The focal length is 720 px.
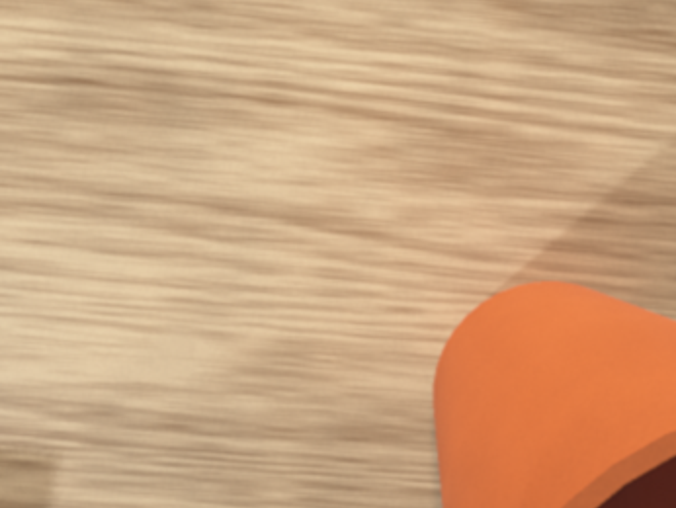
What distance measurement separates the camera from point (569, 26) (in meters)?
0.17

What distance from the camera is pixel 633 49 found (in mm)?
173

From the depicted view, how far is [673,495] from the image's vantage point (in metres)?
0.18

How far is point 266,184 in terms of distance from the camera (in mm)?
177

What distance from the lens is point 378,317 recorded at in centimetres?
18.6

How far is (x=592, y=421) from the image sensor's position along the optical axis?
102 millimetres

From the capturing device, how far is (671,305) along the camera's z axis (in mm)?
189

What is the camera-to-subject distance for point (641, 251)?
18.5cm

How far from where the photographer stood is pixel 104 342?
0.18 m
